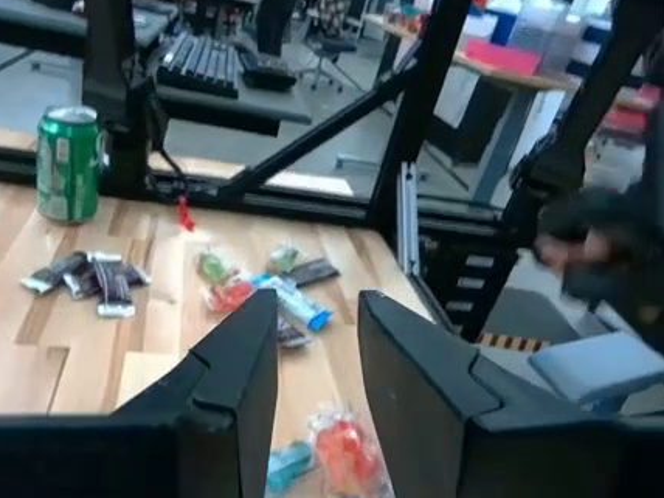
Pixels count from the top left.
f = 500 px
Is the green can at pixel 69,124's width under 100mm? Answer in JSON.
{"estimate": true}

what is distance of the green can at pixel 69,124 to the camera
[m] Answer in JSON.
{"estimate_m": 0.519}

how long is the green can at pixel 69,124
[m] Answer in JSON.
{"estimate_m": 0.125}

